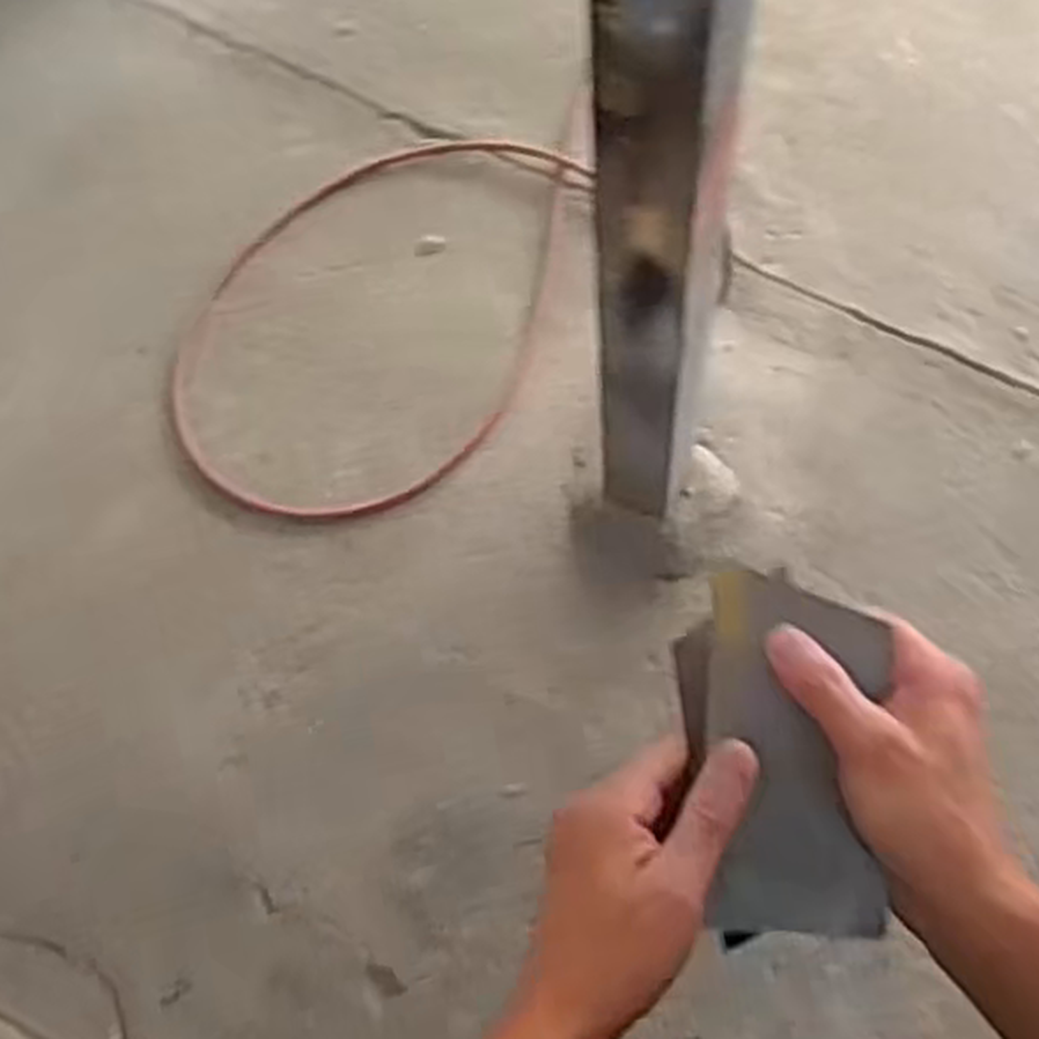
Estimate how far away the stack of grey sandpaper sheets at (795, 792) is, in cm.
45.2
